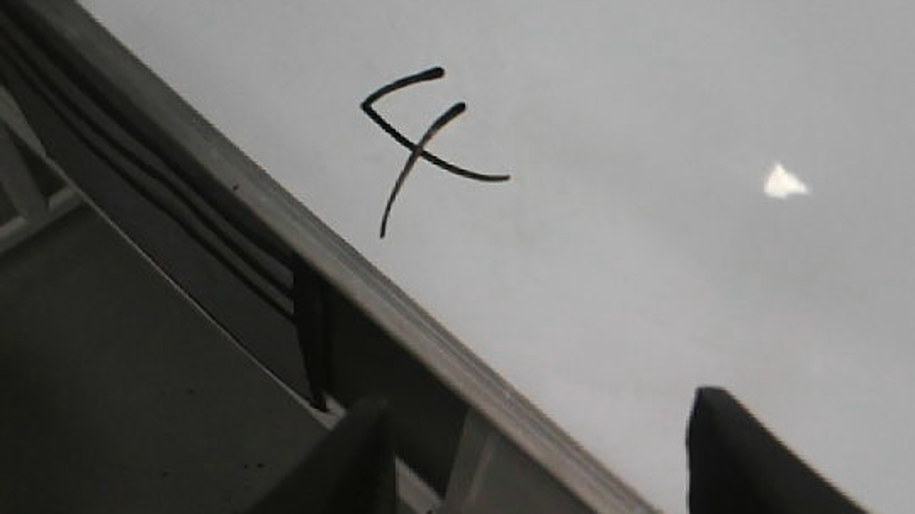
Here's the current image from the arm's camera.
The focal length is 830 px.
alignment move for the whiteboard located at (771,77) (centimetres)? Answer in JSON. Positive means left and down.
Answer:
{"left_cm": -8.3, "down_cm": -1.6}
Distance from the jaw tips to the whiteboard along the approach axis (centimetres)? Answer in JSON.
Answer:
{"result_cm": 20.3}
